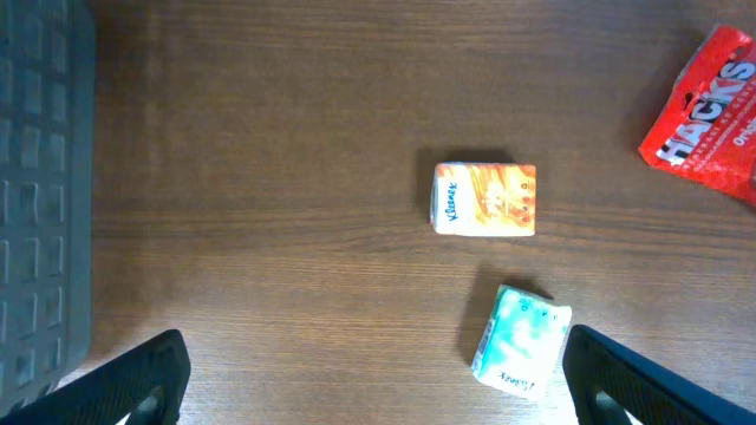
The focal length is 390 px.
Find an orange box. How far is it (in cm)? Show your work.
Pixel: (484, 193)
Edge pixels: (432, 199), (534, 199)
Size in the image = 534 - 432 = 102 px
True size ≈ 7.6 cm
Distance from the camera = focal length × true size / size in the image = 390 × 7.6 / 102 = 29.1 cm
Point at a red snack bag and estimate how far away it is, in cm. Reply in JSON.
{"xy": [699, 143], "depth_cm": 29.1}
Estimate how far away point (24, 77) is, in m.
0.24
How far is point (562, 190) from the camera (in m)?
0.31
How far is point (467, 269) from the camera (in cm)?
31.5
